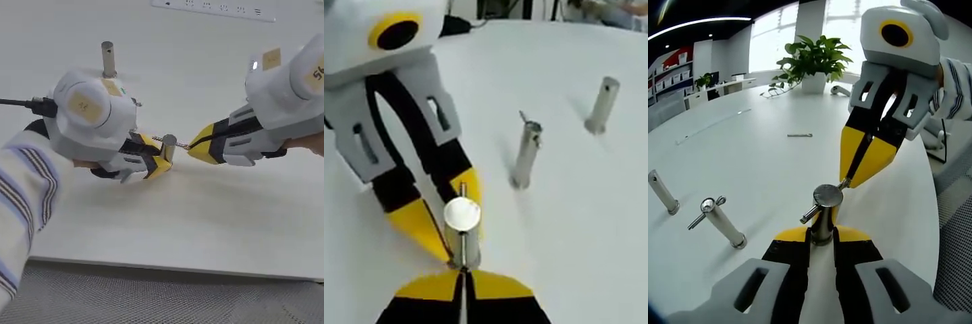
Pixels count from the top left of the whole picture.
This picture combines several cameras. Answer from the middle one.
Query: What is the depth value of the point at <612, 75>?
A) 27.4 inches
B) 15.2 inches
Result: B
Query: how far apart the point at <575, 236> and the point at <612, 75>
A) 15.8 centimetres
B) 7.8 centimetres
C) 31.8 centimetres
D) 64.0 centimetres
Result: C
